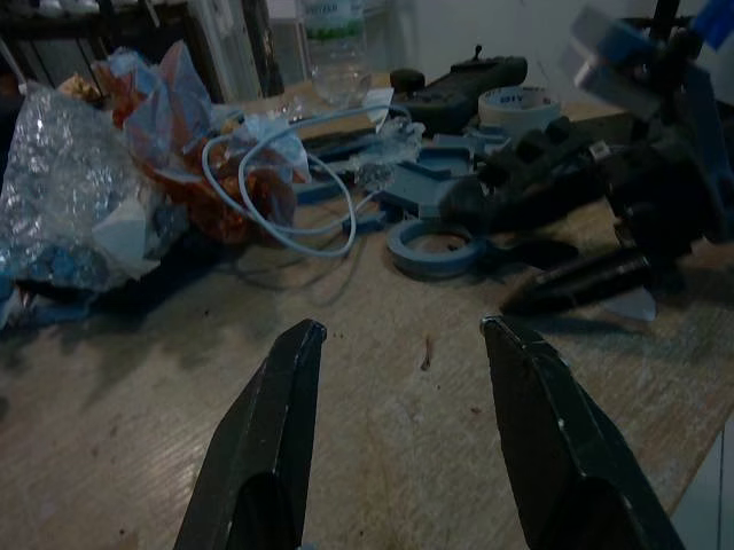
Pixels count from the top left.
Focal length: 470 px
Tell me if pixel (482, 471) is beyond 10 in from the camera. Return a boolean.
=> false
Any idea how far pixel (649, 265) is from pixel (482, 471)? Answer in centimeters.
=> Estimated: 13.4 cm.
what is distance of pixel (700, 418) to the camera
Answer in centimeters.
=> 20.2 cm or so.
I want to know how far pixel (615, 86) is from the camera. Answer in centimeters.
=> Roughly 23.1 cm.
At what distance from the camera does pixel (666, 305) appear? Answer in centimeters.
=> It's roughly 26.2 cm from the lens.
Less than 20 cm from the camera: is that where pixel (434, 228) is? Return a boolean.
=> false
